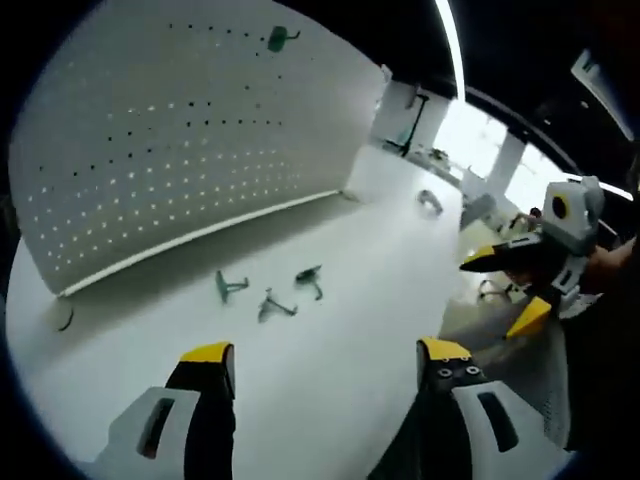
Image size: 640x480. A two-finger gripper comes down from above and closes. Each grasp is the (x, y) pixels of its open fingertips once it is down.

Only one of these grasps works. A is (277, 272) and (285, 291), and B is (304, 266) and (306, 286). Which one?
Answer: B

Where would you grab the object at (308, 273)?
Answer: [[283, 285], [329, 266]]

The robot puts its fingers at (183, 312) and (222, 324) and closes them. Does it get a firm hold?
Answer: No

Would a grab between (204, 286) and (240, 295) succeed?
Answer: Yes

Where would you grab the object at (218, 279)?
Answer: [[209, 290], [237, 288]]

